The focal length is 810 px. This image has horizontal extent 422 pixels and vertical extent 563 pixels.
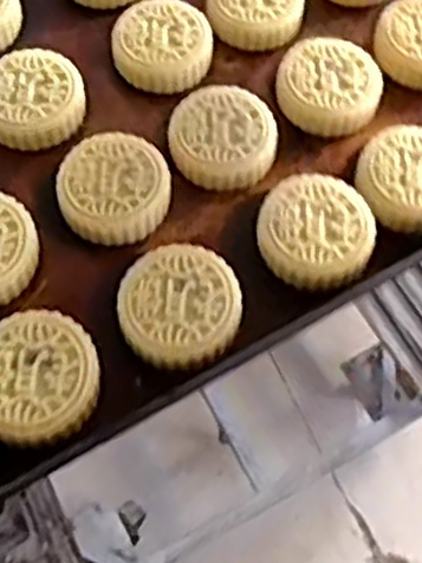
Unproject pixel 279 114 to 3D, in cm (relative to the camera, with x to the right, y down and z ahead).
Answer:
(4.9, -11.9, 56.7)

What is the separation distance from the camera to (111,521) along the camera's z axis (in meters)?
1.234

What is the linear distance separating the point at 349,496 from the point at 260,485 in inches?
7.02

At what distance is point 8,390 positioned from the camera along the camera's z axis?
45.1cm

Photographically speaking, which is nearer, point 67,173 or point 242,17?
point 67,173

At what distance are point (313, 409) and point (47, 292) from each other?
3.247 feet

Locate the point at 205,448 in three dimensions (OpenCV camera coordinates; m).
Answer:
(-0.010, 0.273, 1.405)

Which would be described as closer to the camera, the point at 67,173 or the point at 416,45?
the point at 67,173

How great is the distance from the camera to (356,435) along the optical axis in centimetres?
129.6

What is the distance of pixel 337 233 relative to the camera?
0.498 meters

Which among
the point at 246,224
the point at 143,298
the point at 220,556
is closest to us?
the point at 143,298

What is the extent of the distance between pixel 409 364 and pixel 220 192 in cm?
80.8

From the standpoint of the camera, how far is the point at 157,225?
517 mm

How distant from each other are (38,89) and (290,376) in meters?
0.976

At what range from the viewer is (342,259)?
491 millimetres

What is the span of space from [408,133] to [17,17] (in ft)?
0.974

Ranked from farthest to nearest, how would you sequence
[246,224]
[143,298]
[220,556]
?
[220,556], [246,224], [143,298]

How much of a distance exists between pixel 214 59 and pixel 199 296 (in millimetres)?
206

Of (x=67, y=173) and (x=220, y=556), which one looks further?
(x=220, y=556)

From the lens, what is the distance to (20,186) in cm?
53.4

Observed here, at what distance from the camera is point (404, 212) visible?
0.513 m

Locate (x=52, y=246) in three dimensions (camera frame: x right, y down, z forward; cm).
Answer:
(-10.0, -2.3, 51.5)

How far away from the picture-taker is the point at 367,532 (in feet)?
4.389
